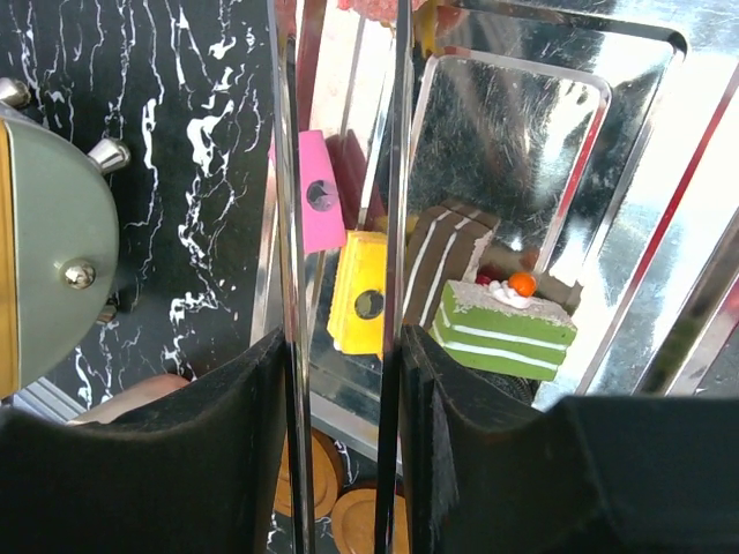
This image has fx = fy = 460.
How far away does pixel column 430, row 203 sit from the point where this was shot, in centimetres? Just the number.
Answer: 25.6
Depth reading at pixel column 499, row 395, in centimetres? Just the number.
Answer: 8.5
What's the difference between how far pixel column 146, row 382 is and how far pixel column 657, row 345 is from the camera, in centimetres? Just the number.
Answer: 16.9
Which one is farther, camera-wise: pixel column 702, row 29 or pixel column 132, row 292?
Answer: pixel column 132, row 292
